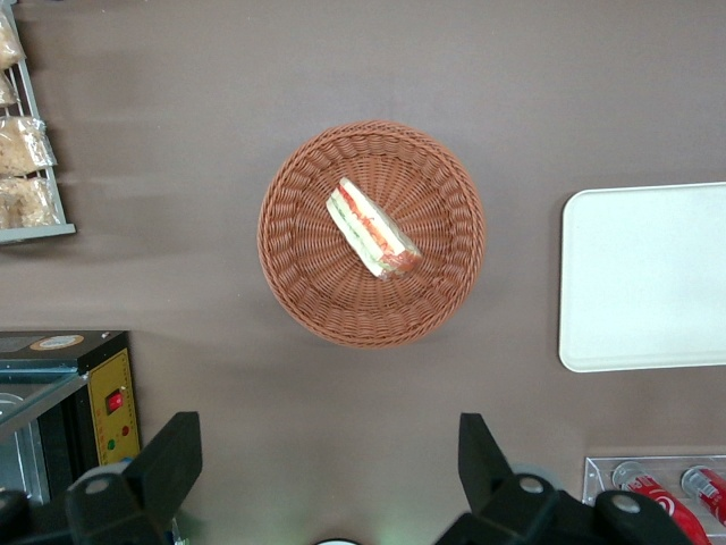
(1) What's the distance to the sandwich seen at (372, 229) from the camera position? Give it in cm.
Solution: It's about 51.8 cm away.
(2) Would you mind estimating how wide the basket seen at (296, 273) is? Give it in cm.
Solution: It's about 29.2 cm across.
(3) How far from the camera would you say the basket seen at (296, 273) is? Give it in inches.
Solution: About 24.2 in from the camera.
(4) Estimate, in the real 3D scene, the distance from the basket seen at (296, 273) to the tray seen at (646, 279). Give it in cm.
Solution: Around 50.1 cm.
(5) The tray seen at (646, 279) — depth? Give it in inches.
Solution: Roughly 24.8 in.
